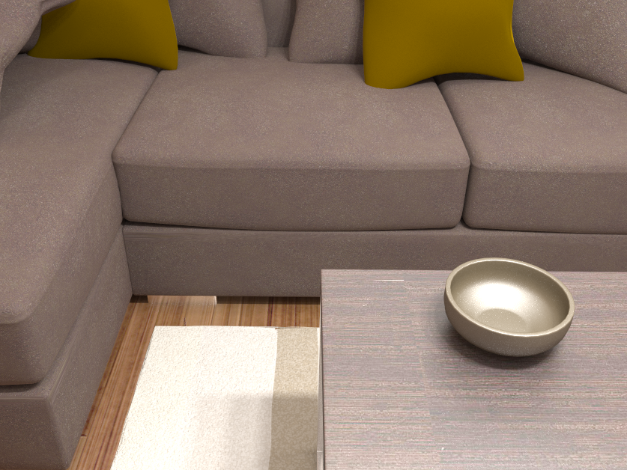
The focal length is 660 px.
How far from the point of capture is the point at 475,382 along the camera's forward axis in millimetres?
1092

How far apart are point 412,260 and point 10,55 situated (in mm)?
1270

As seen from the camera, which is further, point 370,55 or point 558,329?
point 370,55

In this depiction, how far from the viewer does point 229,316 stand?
6.81 feet

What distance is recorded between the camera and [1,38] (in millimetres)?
1772

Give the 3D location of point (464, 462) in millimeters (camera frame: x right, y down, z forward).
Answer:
(217, 328, 962)

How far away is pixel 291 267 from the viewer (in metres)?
2.01

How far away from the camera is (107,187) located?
69.7 inches

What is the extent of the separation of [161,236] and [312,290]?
488mm

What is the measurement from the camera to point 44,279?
4.53 ft

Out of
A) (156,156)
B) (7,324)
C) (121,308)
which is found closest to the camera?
(7,324)

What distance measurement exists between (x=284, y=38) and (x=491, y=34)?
85 centimetres

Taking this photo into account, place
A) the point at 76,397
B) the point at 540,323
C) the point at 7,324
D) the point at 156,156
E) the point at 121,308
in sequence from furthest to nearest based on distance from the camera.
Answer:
the point at 121,308 → the point at 156,156 → the point at 76,397 → the point at 7,324 → the point at 540,323

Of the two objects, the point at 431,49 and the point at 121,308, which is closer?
the point at 121,308

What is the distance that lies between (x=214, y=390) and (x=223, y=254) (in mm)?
402

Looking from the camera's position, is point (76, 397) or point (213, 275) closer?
point (76, 397)

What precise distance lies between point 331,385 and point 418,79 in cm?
139

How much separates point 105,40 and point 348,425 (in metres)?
1.79

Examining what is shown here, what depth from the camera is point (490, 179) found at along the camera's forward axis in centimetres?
185

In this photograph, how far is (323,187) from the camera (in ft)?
6.06

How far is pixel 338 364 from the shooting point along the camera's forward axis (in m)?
1.12

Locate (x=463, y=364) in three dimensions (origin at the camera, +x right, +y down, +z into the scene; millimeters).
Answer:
(253, 220, 1127)

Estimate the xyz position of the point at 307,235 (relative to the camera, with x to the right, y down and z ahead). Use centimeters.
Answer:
(-2, 0, 195)
